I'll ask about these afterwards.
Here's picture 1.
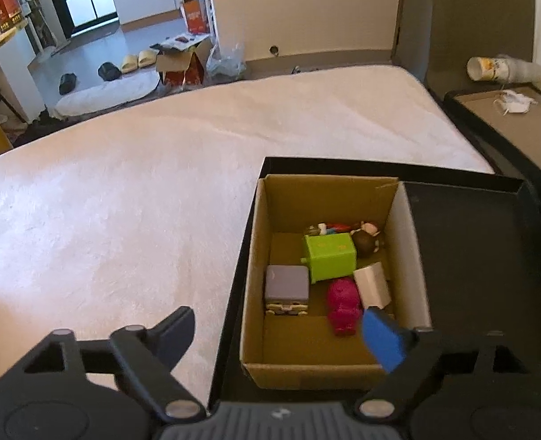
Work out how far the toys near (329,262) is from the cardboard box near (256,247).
81 mm
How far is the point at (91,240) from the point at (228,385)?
298 mm
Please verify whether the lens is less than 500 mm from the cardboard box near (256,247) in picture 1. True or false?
True
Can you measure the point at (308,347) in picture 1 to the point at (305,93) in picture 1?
485 mm
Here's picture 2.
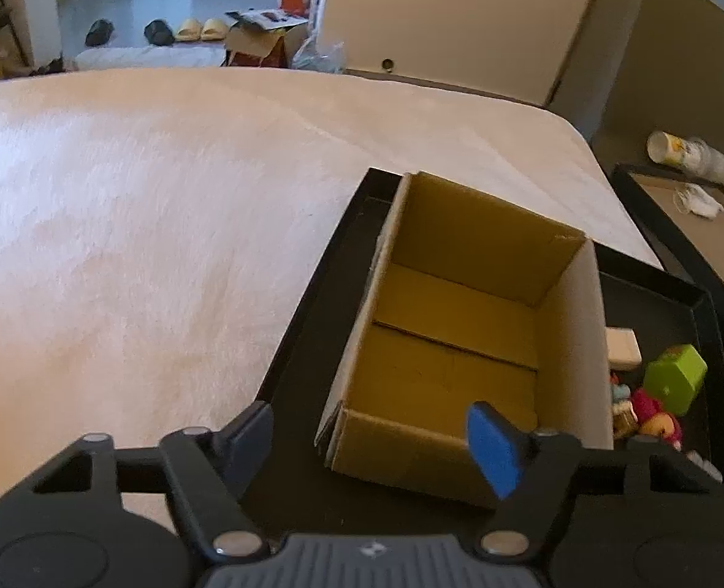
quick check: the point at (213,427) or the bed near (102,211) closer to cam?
The point at (213,427)
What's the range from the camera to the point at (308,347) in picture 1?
318 mm
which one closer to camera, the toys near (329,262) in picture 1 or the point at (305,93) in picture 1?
The toys near (329,262) in picture 1
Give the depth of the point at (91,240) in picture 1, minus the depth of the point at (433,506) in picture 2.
171 mm
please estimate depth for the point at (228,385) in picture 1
311 mm
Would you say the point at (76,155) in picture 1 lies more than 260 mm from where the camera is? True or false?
True
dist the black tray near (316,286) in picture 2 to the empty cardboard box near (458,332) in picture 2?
117 mm
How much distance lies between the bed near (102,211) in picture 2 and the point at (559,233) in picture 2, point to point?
414 mm
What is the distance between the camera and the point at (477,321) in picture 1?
325 mm
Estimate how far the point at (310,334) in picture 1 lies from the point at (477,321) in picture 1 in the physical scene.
205 mm
